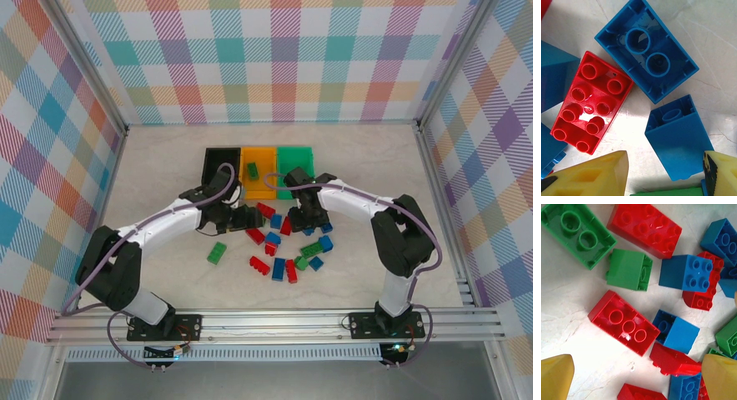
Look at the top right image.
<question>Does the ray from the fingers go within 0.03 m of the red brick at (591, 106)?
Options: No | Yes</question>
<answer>No</answer>
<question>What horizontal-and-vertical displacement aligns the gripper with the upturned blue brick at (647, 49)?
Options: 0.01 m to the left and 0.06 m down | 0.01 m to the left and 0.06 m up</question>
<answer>0.01 m to the left and 0.06 m up</answer>
